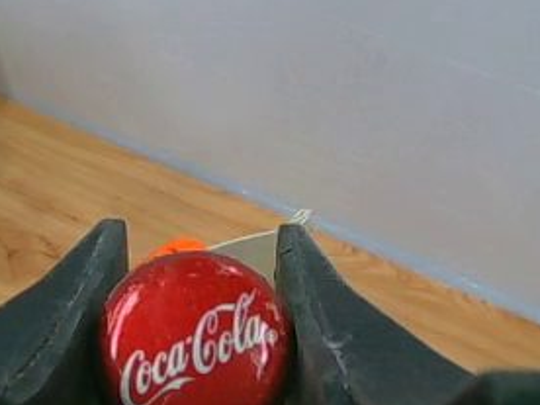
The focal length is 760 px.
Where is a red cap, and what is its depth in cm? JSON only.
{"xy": [196, 337], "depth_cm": 9.0}
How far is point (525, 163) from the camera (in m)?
0.575
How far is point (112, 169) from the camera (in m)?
0.742
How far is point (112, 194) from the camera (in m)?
0.723
